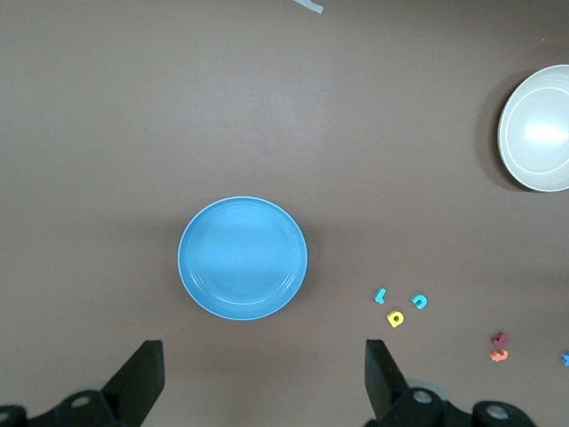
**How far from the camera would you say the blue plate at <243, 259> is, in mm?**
553

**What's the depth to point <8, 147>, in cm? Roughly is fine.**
49

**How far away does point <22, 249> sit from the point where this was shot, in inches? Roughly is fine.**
20

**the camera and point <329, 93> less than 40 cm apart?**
Nope

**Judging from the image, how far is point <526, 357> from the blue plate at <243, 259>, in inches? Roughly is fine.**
22

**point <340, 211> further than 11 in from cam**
Yep

